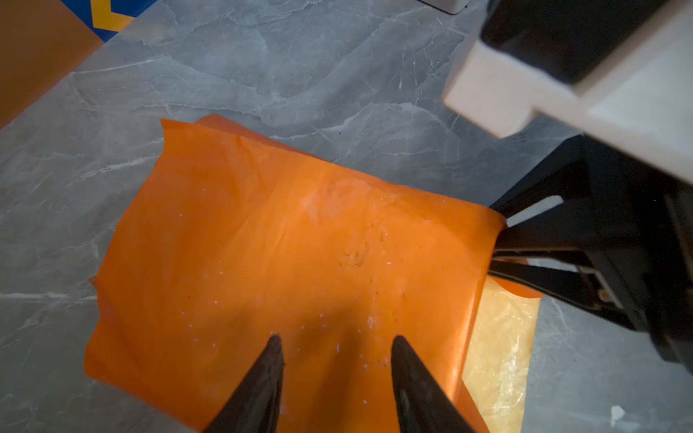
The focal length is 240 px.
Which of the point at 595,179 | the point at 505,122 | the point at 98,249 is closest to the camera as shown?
the point at 505,122

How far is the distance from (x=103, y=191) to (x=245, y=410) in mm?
285

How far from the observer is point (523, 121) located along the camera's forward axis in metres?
0.073

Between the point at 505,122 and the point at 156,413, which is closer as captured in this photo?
the point at 505,122

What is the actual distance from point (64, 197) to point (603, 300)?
1.374 feet

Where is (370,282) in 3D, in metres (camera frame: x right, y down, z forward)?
(0.016, 0.033, 0.121)

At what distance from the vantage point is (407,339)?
11.3cm

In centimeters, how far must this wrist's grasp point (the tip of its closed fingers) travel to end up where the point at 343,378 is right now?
2.6

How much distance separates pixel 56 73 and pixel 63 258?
0.221 meters

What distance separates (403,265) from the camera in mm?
122

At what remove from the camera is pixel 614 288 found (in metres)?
0.095

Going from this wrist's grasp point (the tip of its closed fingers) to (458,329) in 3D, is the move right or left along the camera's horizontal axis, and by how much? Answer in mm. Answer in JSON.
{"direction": "right", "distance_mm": 56}

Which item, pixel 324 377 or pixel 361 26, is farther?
pixel 361 26

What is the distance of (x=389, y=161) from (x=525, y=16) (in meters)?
0.165

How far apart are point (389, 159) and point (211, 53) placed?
0.764ft

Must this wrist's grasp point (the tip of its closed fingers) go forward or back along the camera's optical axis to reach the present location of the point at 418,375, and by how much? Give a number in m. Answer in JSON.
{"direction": "back", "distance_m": 0.022}

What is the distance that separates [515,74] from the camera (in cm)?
6.6

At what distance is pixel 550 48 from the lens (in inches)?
2.32

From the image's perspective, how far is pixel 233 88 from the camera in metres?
0.259

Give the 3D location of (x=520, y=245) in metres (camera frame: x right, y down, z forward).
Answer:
(0.085, 0.014, 0.113)

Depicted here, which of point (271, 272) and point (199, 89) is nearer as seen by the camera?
point (271, 272)

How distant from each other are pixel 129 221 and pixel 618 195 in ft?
0.749

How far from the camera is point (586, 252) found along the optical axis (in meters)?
0.091

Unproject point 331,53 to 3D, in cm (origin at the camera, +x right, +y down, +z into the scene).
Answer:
(-0.7, -15.9, 26.0)

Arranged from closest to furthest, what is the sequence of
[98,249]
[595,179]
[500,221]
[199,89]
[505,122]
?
[505,122] → [595,179] → [500,221] → [98,249] → [199,89]

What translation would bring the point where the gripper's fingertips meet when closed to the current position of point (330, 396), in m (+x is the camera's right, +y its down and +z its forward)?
(-0.003, 0.026, 0.015)

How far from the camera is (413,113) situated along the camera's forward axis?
0.233 m
